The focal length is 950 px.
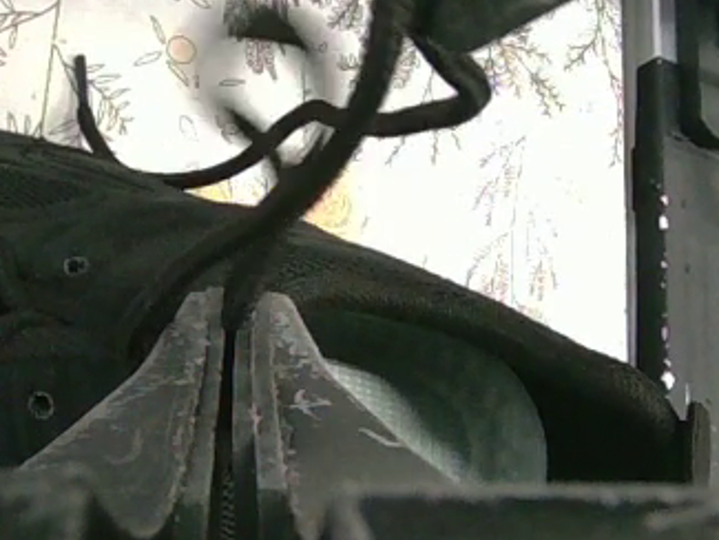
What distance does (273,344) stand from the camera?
11.4 cm

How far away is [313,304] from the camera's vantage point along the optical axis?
7.28 inches

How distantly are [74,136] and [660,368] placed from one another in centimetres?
21.0

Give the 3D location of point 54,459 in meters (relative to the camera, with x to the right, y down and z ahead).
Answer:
(-0.026, 0.016, 0.080)

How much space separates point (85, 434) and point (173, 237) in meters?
0.09

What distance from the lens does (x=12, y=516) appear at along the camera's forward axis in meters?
0.03

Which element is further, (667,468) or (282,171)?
(282,171)

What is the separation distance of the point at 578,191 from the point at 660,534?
31.7 centimetres

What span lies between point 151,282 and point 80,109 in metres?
0.12

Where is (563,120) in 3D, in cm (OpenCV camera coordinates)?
(7.2, -5.4, 34.7)

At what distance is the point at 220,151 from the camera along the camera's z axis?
28.3cm

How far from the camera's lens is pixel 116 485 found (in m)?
0.07

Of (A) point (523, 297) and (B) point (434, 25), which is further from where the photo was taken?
(A) point (523, 297)

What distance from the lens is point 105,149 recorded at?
0.26 metres

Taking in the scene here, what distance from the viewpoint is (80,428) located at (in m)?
0.09

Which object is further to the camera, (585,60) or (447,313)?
(585,60)

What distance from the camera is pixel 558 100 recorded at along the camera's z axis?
34.8cm

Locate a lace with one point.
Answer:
(288, 131)
